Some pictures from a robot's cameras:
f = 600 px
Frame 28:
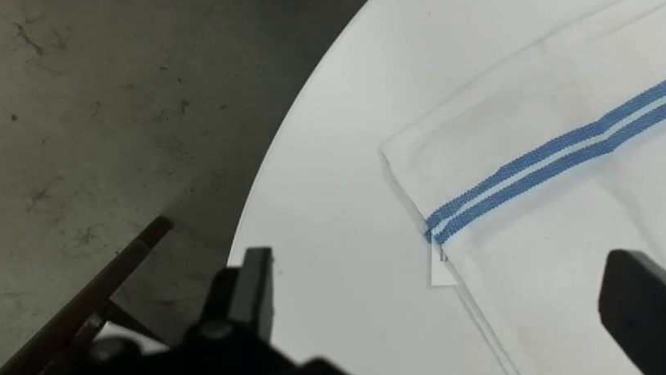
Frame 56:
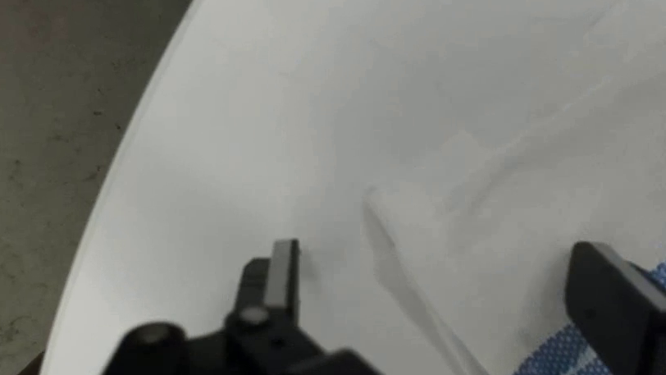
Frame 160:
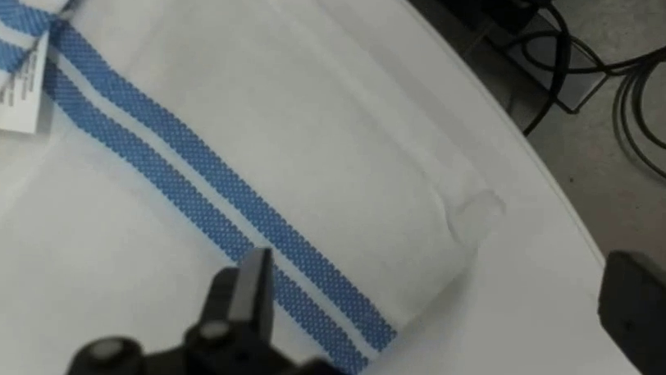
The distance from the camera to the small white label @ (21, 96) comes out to 21 cm.
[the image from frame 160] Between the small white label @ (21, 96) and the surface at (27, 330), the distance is 9 cm.
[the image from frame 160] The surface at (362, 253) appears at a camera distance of 21 cm.
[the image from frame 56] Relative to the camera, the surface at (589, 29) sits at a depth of 16 cm.
